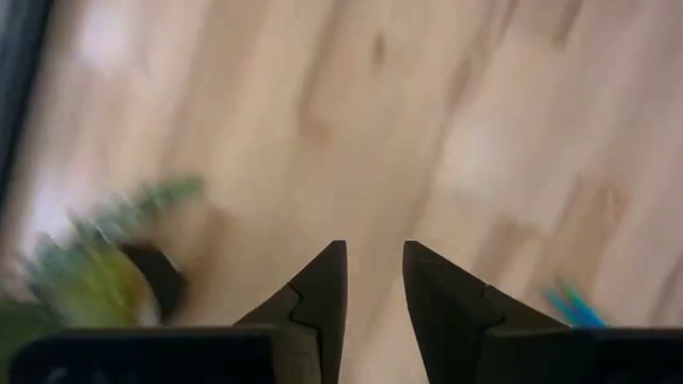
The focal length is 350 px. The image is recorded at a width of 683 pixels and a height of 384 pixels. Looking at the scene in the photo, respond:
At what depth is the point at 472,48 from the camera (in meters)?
0.258

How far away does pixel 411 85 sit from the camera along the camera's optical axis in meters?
0.266

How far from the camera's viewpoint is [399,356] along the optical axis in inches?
11.04

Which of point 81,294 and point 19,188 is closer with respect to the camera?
point 81,294

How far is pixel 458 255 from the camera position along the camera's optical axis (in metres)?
0.270

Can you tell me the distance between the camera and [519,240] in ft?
0.865

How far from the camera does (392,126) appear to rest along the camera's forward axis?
26.9cm

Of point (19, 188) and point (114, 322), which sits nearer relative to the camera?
point (114, 322)

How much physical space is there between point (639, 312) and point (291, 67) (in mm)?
325

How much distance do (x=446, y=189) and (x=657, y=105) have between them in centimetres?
15.9

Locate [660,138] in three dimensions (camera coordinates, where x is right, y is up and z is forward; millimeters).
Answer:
(227, 42, 247)

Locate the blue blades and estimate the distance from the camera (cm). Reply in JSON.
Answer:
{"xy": [570, 301], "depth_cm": 26.0}

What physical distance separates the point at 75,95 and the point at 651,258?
48.5 centimetres

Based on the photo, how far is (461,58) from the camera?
0.260m

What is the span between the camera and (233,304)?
29.5cm

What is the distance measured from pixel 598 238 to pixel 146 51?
39.0 centimetres

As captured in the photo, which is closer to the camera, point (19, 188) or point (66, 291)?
point (66, 291)

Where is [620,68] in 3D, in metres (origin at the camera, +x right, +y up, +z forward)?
(0.199, 0.092, 0.247)
